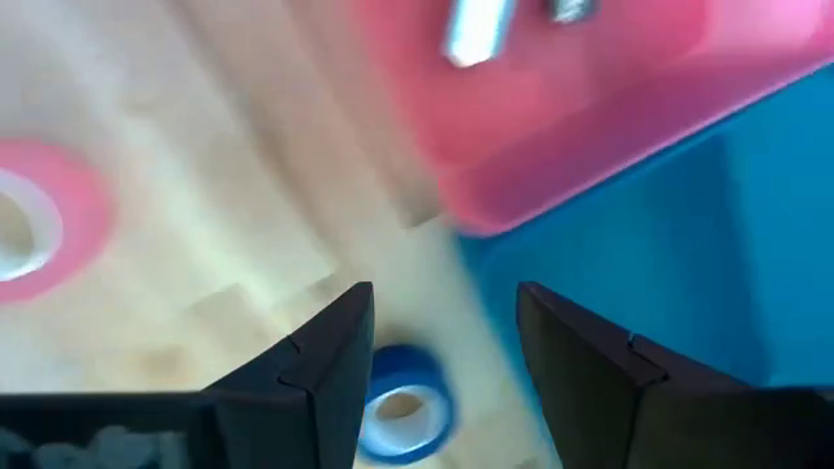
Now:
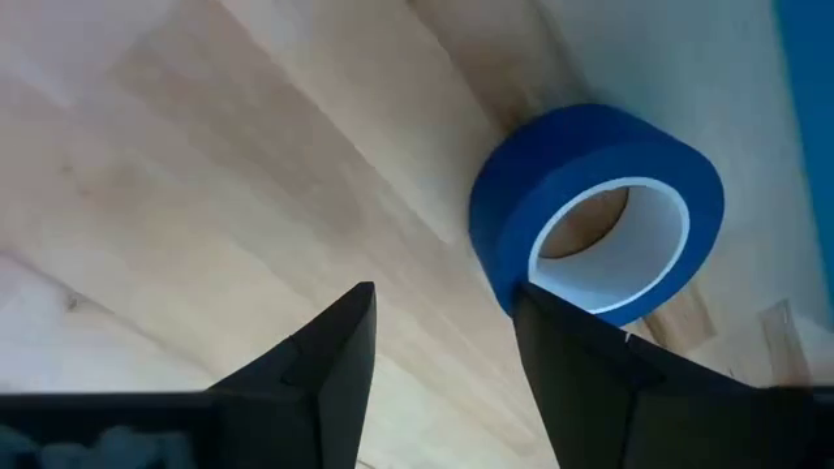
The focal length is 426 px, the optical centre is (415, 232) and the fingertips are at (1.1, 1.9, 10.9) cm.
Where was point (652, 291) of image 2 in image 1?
[424, 447]
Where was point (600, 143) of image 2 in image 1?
[410, 369]
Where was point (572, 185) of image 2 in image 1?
[394, 387]
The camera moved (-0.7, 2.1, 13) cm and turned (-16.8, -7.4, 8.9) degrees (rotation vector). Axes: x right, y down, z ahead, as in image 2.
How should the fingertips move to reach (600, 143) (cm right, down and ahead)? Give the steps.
Match in image 1: (410, 369)
Lens distortion: small
Corrected for the turn = (410, 369) rotated by (16.8, 7.4, -8.9) degrees = (475, 236)
Shift in x = 475 - 600 = -125 px
Pixels from centre = 475 - 415 = 60 px
Depth = (focal length · move right - pixels from centre · move ahead) / shift = (426 · (-0.7) - 60 · 13) / (-125) = (-298.2 - 780) / (-125) = -1078.2 / (-125) = 8.6 cm
Right of the camera = (x - centre x) · depth / focal length = (600 - 415) · 8.6 / 426 = 3.7 cm
Down from the camera = (y - centre y) · depth / focal length = (143 - 232) · 8.6 / 426 = -1.8 cm
Offset = (right, down, depth) - fingertips = (3.7, -1.8, 8.6) - (1.1, 1.9, 10.9) = (2.6, -3.7, -2.3) cm
Would the fingertips close on that exact spot? no
